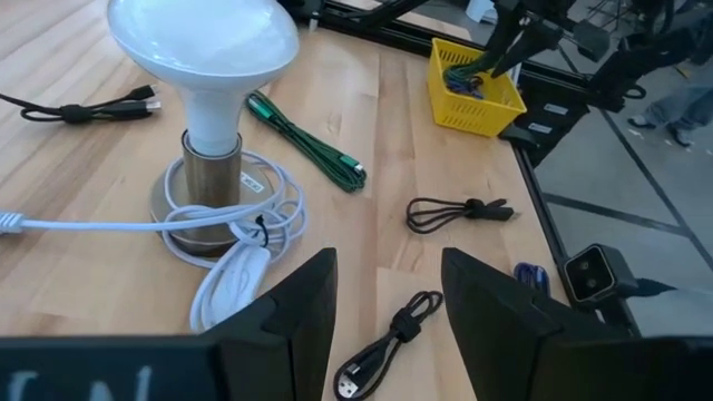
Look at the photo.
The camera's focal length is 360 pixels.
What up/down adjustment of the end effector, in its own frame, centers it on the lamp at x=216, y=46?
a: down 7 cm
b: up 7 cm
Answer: b
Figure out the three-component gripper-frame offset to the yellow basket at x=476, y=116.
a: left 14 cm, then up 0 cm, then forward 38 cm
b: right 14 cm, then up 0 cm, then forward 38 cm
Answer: b
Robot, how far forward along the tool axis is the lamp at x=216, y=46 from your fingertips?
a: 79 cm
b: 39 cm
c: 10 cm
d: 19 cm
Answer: c
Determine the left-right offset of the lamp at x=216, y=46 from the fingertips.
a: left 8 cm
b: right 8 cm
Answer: a
